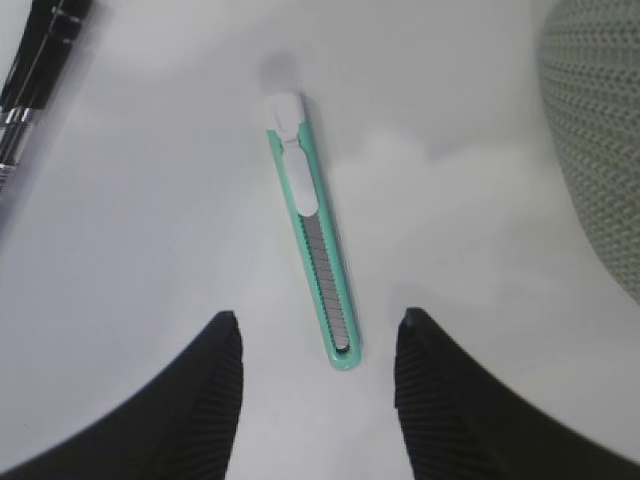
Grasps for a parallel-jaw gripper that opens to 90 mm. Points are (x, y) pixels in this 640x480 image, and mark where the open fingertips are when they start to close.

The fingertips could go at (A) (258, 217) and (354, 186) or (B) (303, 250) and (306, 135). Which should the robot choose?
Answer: A

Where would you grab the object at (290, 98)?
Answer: [[258, 217], [358, 195]]

